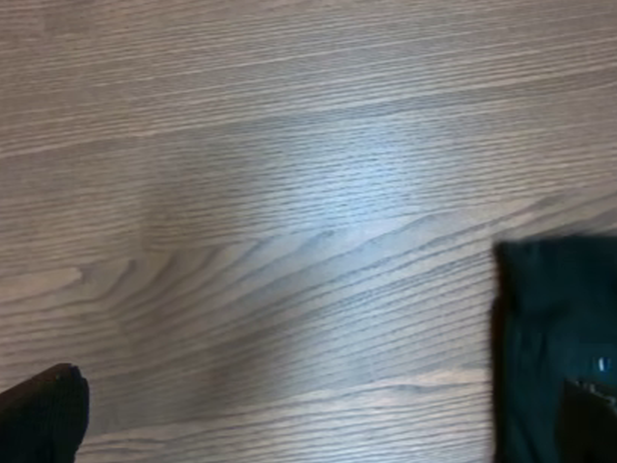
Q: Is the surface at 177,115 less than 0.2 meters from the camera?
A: No
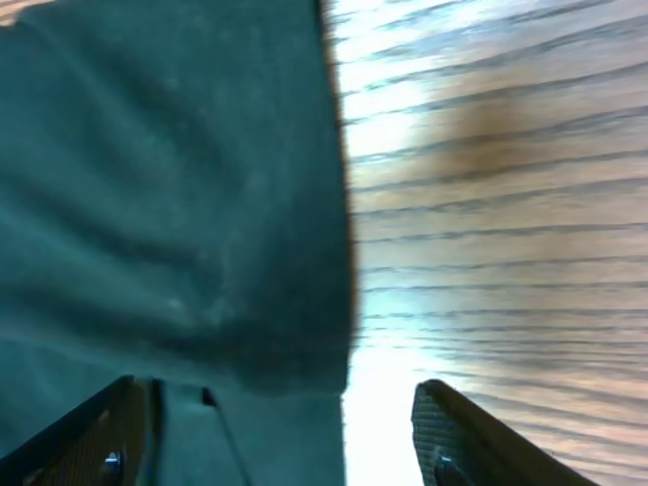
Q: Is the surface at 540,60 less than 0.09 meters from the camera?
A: No
